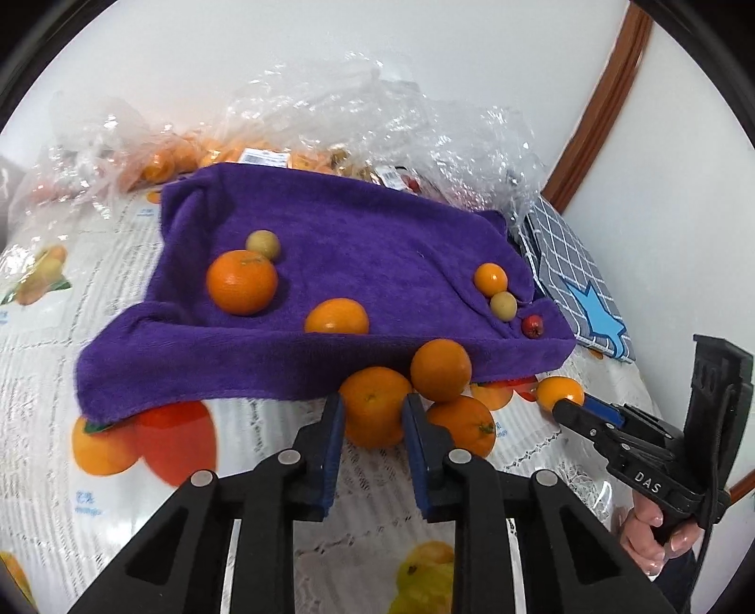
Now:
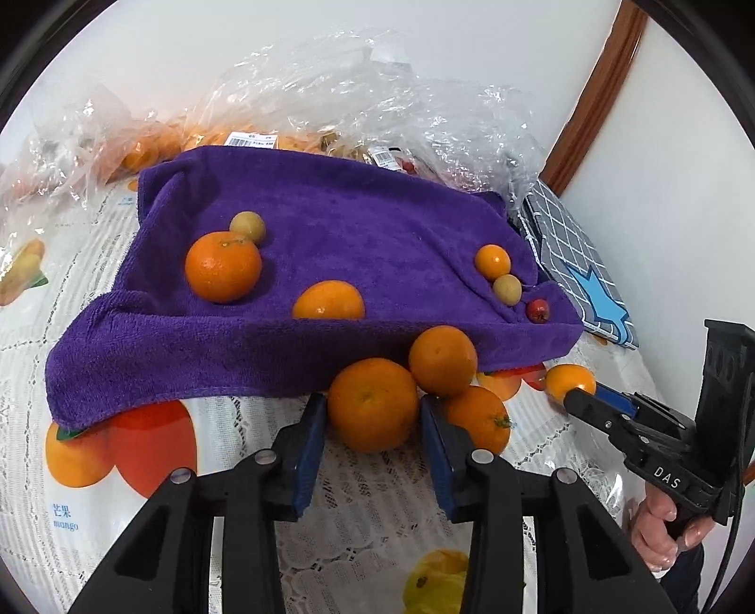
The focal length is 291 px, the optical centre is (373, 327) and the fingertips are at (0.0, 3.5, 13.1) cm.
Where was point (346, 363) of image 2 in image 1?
[352, 371]
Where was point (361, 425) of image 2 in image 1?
[364, 426]
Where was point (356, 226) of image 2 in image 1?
[362, 245]
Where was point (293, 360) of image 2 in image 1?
[305, 368]
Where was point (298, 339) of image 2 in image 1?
[310, 350]
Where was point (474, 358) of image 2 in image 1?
[469, 369]
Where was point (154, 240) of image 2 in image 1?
[177, 255]
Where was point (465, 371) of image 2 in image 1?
[459, 381]
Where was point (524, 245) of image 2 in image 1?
[522, 263]
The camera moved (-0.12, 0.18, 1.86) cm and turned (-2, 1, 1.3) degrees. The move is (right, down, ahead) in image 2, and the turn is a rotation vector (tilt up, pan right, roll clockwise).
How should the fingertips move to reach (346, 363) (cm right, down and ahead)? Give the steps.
Match in image 1: (352, 371)
Lens distortion: small
With the camera's turn undone = (352, 371) rotated by (2, -1, -1.3) degrees = (348, 361)
Disparity in x = 348 - 346 = 2 px, too small to triangulate
Depth ≈ 12.9 cm
Right of the camera = (x - centre x) · depth / focal length = (346 - 373) · 12.9 / 291 = -1.2 cm
Down from the camera = (y - centre y) · depth / focal length = (363 - 327) · 12.9 / 291 = 1.6 cm
Offset = (right, down, depth) - fingertips = (-1.2, 1.6, 12.9) - (0.0, 3.5, 13.1) = (-1.2, -1.9, -0.2) cm
Between the fingers? no
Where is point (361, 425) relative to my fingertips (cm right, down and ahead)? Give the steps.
Match in image 1: (364, 426)
Lens distortion: small
With the camera's turn undone = (364, 426) rotated by (2, -1, -1.3) degrees = (361, 415)
Disparity in y = 415 - 425 = -10 px
Pixels from centre = 415 - 327 = 88 px
Depth = (focal length · move down - pixels from centre · move ahead) / disparity = (291 · 0.18 - 88 · 1.86) / (-10) = (52.38 - 163.68) / (-10) = -111.3 / (-10) = 11.1 cm
Right of the camera = (x - centre x) · depth / focal length = (361 - 373) · 11.1 / 291 = -0.5 cm
Down from the camera = (y - centre y) · depth / focal length = (425 - 327) · 11.1 / 291 = 3.7 cm
Offset = (right, down, depth) - fingertips = (-0.5, 3.7, 11.1) - (0.0, 3.5, 13.1) = (-0.5, 0.2, -2.0) cm
Between the fingers? yes
